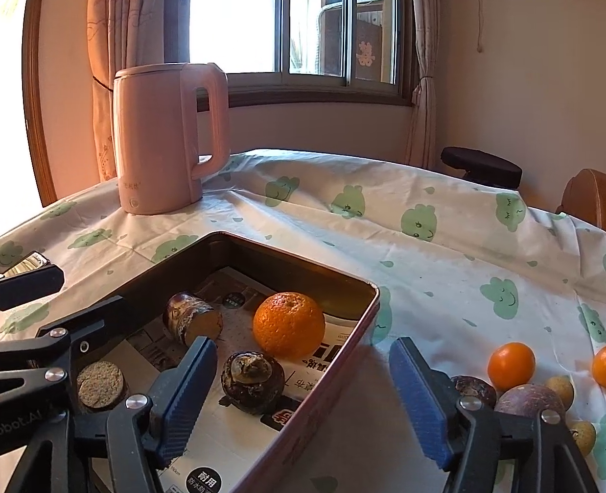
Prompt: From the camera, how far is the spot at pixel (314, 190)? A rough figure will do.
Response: around 40 cm

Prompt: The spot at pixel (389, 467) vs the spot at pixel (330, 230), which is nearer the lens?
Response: the spot at pixel (389, 467)

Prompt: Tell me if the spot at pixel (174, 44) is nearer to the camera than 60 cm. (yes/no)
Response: no

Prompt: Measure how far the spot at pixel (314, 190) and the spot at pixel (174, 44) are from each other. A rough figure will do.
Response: around 98 cm

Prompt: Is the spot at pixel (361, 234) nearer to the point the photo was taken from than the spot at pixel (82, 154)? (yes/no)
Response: yes

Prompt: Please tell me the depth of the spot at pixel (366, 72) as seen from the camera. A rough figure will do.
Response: around 179 cm

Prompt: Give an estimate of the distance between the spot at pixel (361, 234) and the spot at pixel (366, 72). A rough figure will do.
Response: around 192 cm

